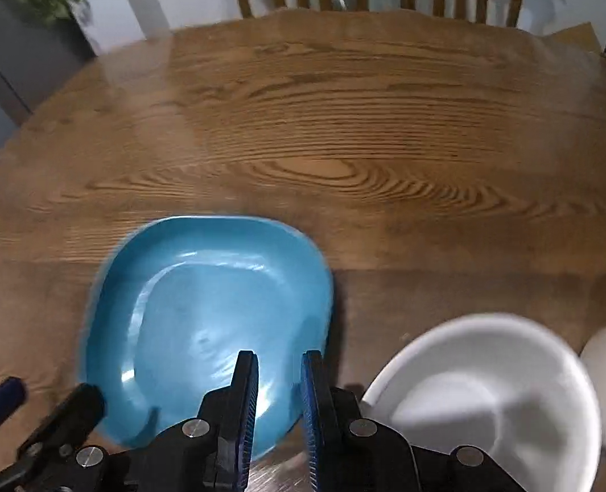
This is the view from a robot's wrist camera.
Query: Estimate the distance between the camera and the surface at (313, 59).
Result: About 0.291 m.
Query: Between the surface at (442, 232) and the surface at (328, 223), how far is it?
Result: About 0.068 m.
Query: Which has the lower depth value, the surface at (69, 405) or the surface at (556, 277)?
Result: The surface at (69, 405).
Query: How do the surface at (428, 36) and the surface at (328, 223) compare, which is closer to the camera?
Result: The surface at (328, 223).
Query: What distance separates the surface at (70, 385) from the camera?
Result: About 0.169 m.
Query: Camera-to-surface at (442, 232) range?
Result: About 0.195 m.
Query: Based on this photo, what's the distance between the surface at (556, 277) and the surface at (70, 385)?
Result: About 0.307 m.
